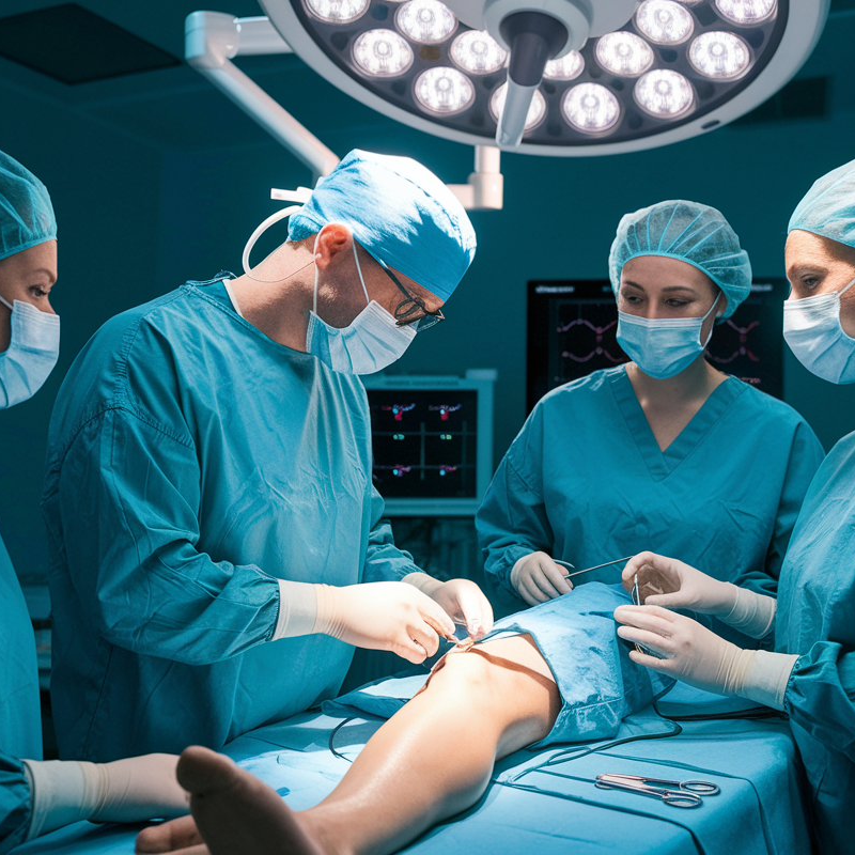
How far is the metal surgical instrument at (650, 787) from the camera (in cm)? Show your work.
Opposite edges: (595, 783), (718, 793)
Physical size ≈ 16.5 cm
Apparent size = √((718 - 595)² + (793 - 783)²) = 123 px
Focal length ≈ 880 px
Distance from the camera = focal length × physical size / apparent size = 880 × 16.5 / 123 = 118.0 cm
